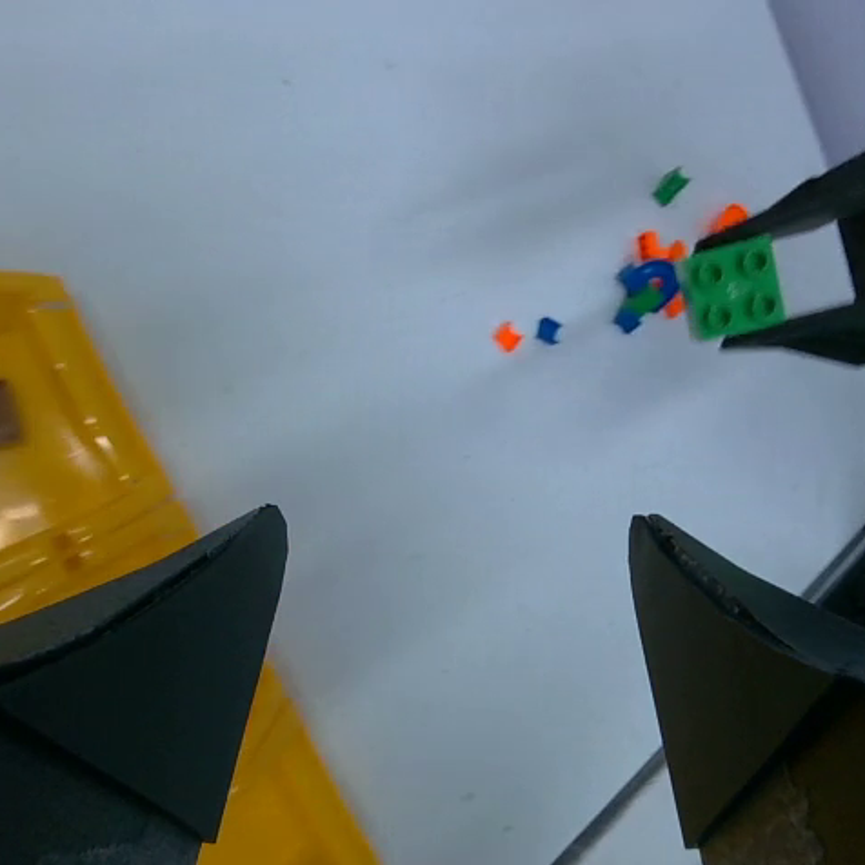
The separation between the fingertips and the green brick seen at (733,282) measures 16.0cm.
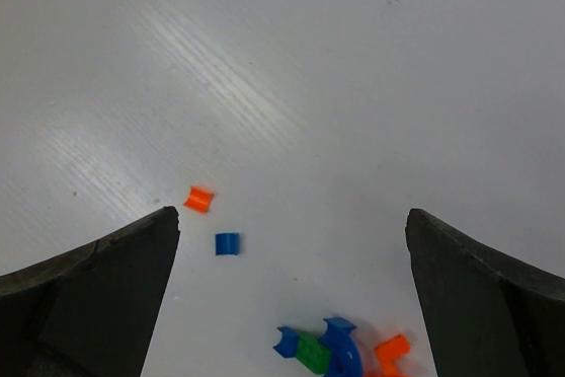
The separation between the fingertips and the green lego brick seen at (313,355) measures 15.7cm.
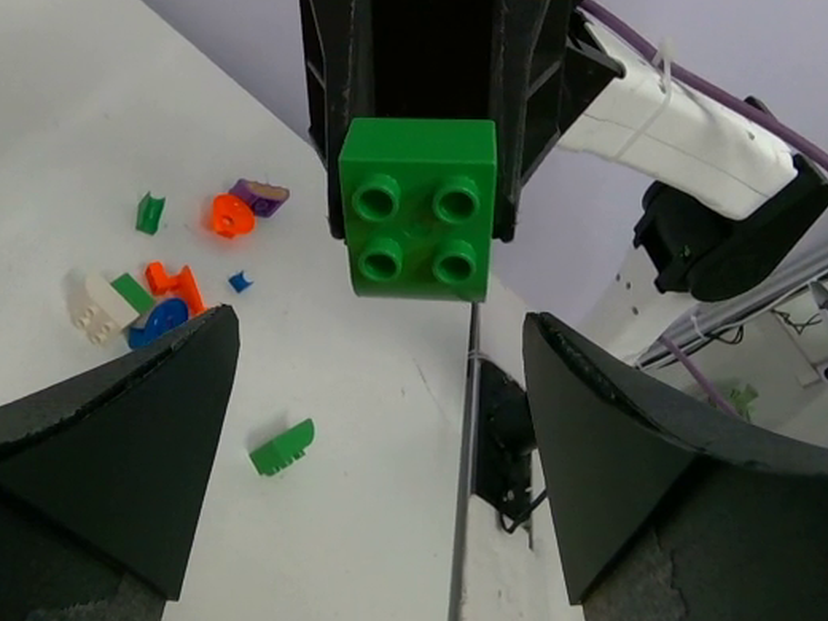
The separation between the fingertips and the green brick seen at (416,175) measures 4.2cm.
